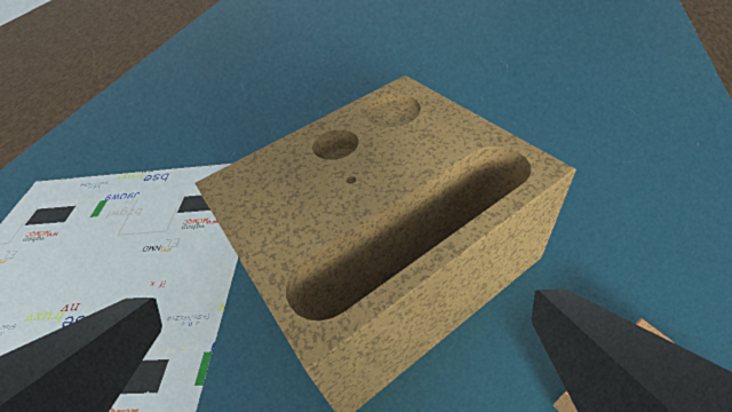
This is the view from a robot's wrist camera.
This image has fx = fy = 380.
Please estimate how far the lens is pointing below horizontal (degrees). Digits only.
48
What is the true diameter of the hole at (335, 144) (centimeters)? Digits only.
2.5
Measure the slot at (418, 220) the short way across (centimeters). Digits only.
3.0
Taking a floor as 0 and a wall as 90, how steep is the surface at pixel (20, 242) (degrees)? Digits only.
0
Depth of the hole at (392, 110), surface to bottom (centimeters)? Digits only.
0.4
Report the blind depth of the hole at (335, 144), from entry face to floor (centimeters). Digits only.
1.4
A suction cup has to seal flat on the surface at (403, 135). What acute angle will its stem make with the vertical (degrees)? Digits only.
0
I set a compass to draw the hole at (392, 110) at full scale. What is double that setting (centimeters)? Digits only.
3.2
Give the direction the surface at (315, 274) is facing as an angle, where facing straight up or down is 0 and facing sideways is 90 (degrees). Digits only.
90
